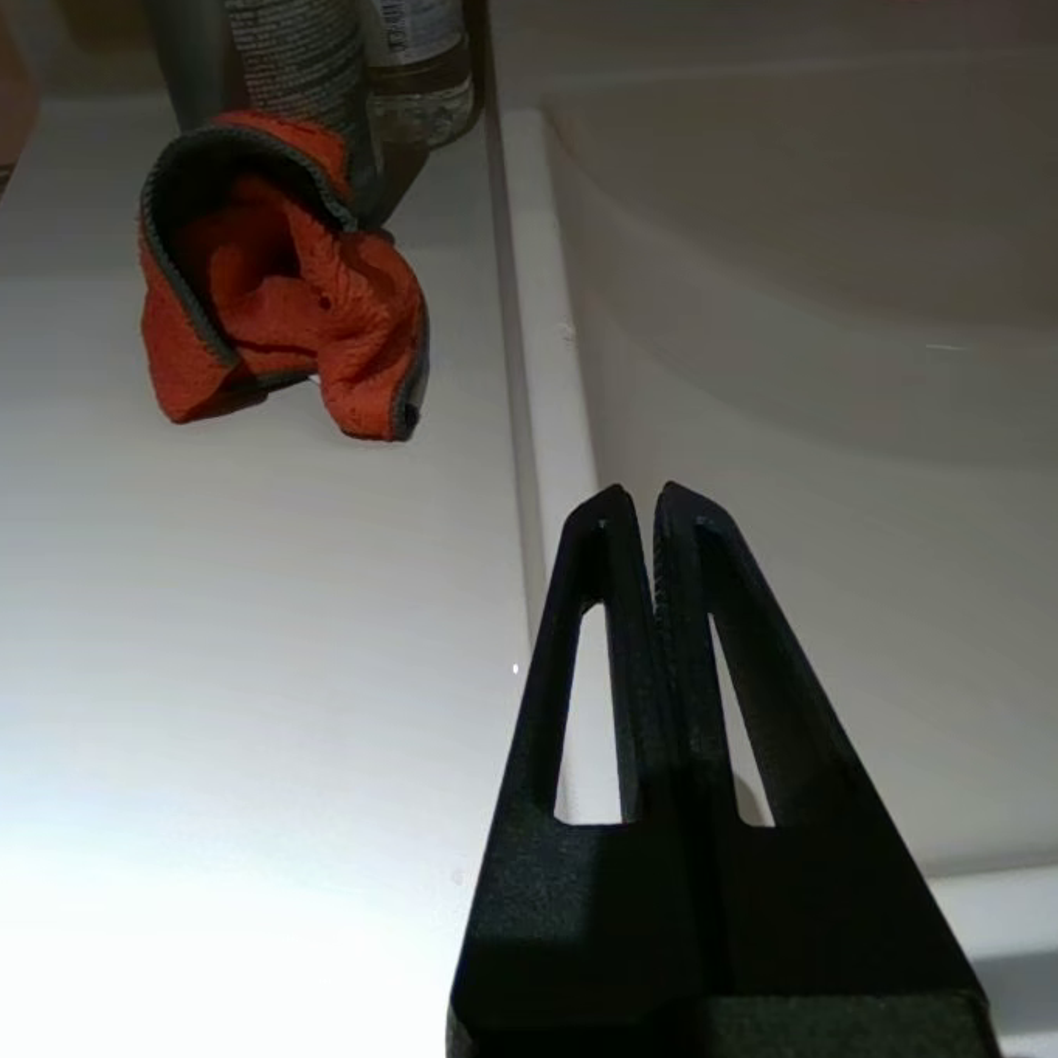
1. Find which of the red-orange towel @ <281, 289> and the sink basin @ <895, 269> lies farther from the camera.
Given the red-orange towel @ <281, 289> and the sink basin @ <895, 269>, the farther one from the lens is the sink basin.
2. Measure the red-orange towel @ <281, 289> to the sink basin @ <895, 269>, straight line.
The actual distance between the red-orange towel @ <281, 289> and the sink basin @ <895, 269> is close to 26.9 centimeters.
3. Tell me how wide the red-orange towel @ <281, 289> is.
The red-orange towel @ <281, 289> is approximately 9.7 centimeters in width.
